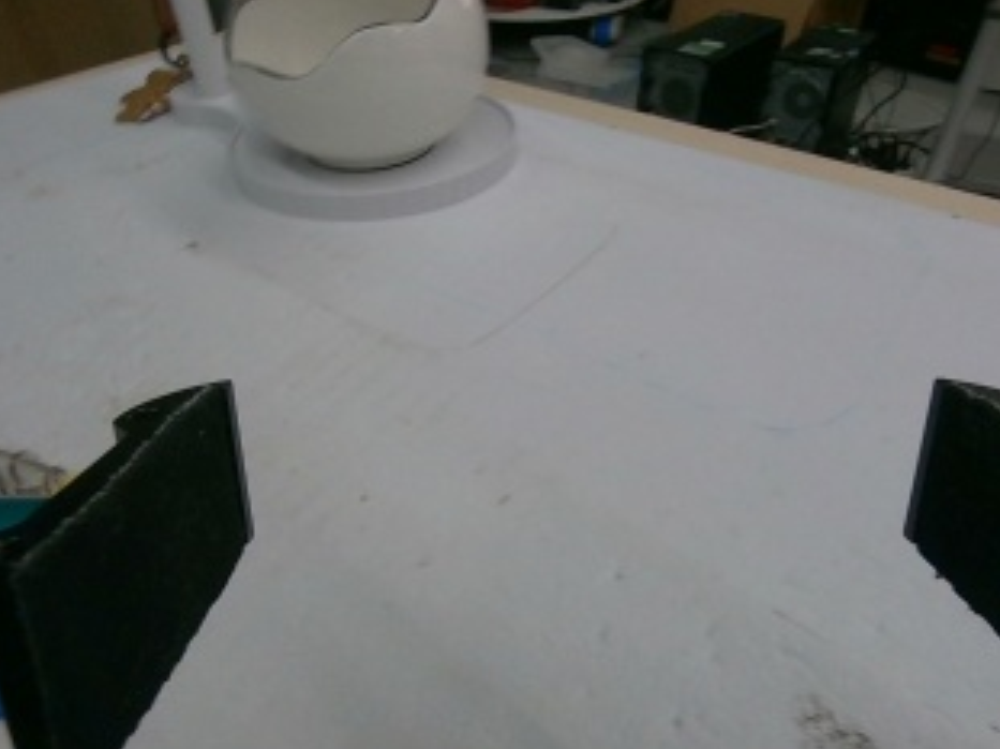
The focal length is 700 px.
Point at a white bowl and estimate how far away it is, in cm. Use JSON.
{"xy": [358, 65], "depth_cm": 31.3}
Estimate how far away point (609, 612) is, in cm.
19.2
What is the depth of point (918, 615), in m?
0.189
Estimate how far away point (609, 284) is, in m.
0.312
